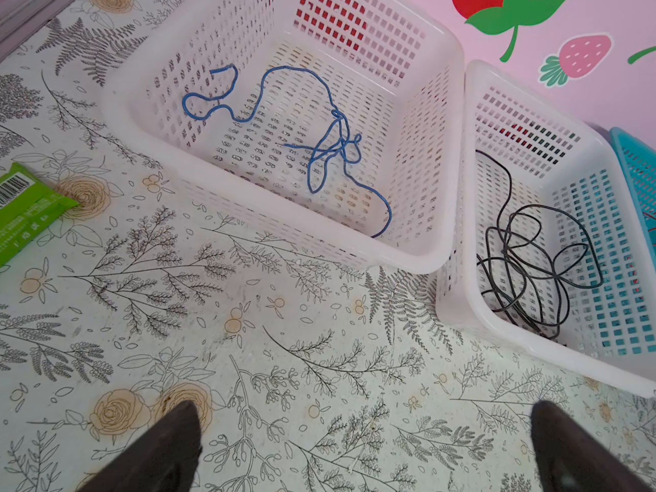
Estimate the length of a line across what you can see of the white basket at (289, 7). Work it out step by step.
Physical size: about 26.8 cm
Edges: (171, 14), (456, 200)
Size in the image = sqrt((456 - 171)^2 + (200 - 14)^2) = 340 px
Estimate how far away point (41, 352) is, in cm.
22.8
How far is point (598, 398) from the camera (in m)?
0.418
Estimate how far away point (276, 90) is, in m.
0.411
